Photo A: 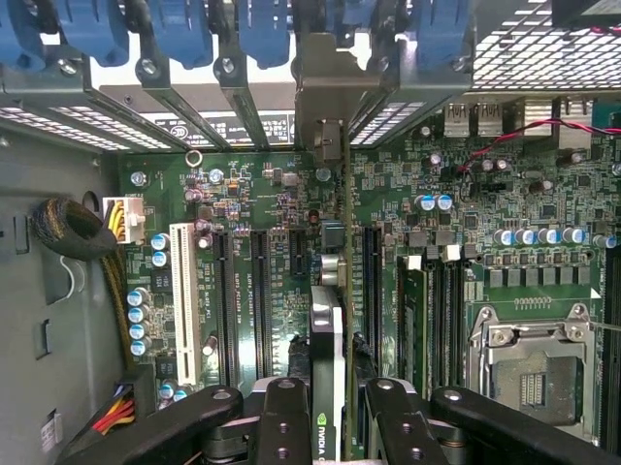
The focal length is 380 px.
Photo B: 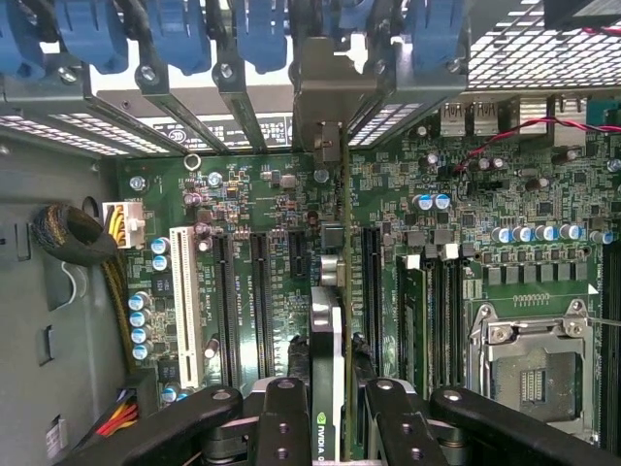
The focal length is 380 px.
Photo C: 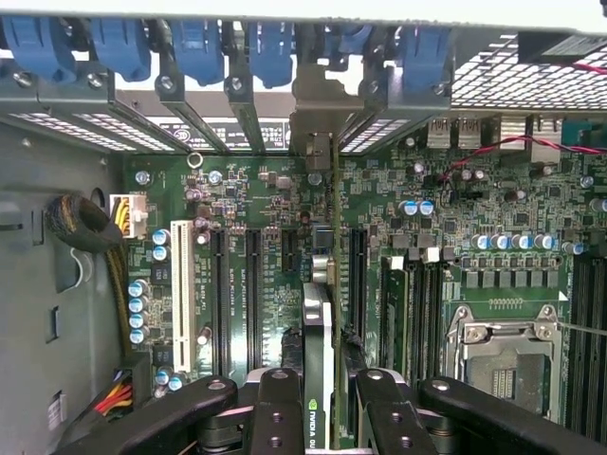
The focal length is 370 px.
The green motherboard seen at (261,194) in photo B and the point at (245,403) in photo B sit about 13.0 cm from each other.
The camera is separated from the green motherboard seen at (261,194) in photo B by 21.1 cm.
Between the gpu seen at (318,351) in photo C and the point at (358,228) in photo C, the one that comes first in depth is the gpu seen at (318,351) in photo C.
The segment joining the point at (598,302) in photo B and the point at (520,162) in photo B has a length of 9.8 cm.
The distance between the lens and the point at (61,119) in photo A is 12.6 cm.
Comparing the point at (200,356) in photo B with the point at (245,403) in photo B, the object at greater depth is the point at (200,356) in photo B.
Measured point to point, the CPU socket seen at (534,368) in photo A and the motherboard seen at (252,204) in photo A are 18.9 cm apart.
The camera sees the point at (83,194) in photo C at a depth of 18.5 cm.
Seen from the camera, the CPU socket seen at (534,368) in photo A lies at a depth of 22.2 cm.
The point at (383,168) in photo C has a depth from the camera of 22.4 cm.
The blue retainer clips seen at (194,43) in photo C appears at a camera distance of 9.4 cm.
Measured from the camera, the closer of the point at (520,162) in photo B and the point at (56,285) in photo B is the point at (56,285) in photo B.
